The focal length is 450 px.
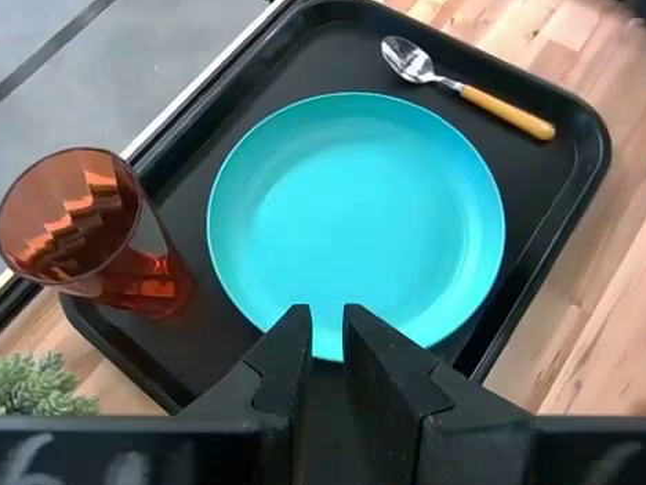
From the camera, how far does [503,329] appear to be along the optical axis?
0.367m

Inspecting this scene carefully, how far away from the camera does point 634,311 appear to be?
39.5cm

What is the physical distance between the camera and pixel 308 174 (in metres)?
0.437

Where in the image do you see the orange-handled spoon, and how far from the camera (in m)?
(468, 90), 0.469 m

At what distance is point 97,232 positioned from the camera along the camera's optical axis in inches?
12.37

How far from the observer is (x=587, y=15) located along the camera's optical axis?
0.523m

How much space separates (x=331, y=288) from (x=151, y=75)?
1.539 metres

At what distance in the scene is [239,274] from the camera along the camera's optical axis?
0.386 metres

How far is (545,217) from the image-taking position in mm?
424

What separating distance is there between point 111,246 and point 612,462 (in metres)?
0.346

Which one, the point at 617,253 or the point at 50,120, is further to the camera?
the point at 50,120

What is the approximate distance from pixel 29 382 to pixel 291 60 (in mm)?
401

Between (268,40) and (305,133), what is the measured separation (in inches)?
5.04

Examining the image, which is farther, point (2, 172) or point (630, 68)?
point (2, 172)

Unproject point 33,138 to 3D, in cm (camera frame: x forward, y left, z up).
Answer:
(151.7, 103.3, 37.0)

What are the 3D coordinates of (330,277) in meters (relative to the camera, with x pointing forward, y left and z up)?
(0.397, -0.006, -0.031)

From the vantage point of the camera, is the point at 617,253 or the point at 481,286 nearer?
the point at 481,286

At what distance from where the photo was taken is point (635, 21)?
520 millimetres
